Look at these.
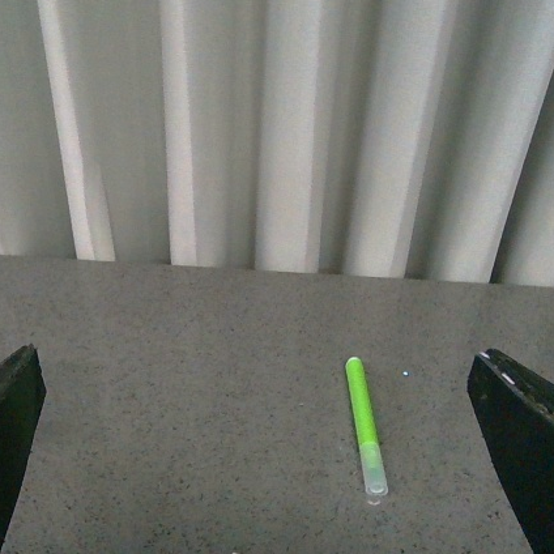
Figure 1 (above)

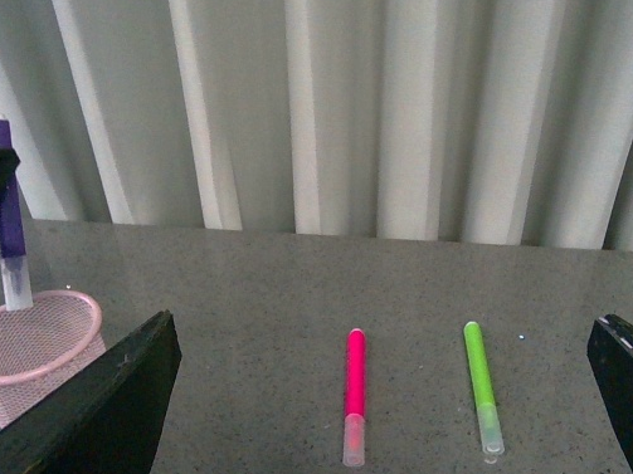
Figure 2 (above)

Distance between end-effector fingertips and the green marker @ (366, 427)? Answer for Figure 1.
35.0 centimetres.
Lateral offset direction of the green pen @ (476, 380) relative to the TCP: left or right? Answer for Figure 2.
Right.
